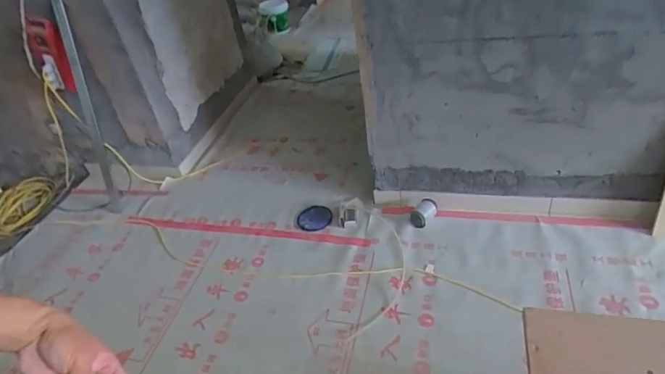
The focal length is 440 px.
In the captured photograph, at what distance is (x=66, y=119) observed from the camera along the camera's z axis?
1954 millimetres

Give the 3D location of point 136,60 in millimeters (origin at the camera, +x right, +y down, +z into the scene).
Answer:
(-795, -513, 1792)

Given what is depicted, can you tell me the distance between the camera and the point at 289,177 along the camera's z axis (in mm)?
2155

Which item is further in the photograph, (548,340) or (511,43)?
(511,43)

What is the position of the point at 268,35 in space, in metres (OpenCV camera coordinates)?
(-0.378, -0.892, 2.608)

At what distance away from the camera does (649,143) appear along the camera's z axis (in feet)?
5.187

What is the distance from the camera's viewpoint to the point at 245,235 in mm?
1857

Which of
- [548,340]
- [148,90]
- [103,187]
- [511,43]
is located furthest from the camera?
[103,187]

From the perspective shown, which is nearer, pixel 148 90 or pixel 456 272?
pixel 456 272

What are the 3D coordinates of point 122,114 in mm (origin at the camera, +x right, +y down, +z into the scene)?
(-913, -317, 1924)

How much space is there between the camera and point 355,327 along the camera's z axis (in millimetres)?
1464

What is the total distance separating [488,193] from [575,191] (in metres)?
0.327

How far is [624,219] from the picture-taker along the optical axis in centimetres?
172.8

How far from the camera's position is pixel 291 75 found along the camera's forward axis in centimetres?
277.9

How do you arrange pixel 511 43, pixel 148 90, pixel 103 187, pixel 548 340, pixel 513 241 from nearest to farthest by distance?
pixel 548 340
pixel 511 43
pixel 513 241
pixel 148 90
pixel 103 187

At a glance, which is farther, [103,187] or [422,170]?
[103,187]

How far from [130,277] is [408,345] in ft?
3.570

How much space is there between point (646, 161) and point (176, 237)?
6.083ft

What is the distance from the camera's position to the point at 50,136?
2.097m

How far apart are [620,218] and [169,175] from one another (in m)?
1.957

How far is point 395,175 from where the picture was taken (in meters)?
1.835

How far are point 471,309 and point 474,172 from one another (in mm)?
585

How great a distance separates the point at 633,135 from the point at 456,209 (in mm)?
691
